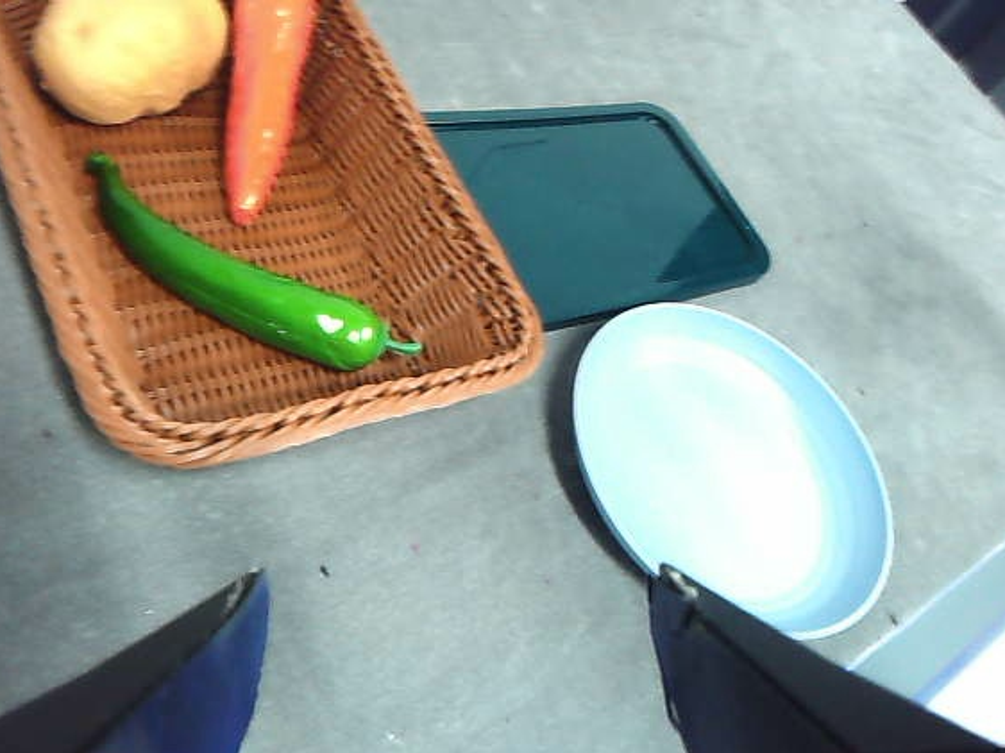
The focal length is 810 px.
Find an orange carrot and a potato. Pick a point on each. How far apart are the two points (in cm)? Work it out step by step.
Orange carrot: pixel (265, 92), depth ≈ 40.0 cm
Potato: pixel (129, 47), depth ≈ 36.8 cm
Difference across the image ≈ 5.4 cm
Depth difference = 40.0 - 36.8 = 3.2 cm
Distance = √(difference across the image² + depth difference²) = √(5.4² + 3.2²) = 6.3 cm
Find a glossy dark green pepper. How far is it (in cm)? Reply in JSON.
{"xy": [236, 279], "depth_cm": 34.9}
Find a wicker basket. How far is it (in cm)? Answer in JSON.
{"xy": [40, 235], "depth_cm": 29.9}
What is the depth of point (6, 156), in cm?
31.2
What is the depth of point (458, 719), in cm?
33.4
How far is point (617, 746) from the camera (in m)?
0.354
